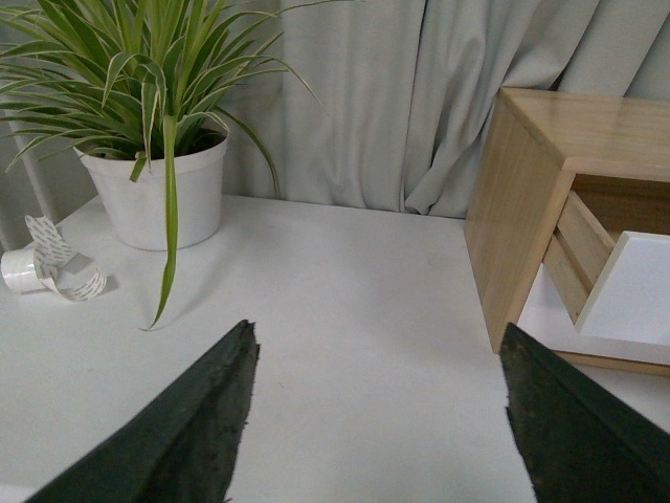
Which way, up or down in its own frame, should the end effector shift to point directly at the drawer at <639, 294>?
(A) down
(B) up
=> (A)
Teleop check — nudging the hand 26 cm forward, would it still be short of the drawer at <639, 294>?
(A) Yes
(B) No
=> (B)
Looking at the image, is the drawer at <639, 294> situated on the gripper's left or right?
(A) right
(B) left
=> (A)
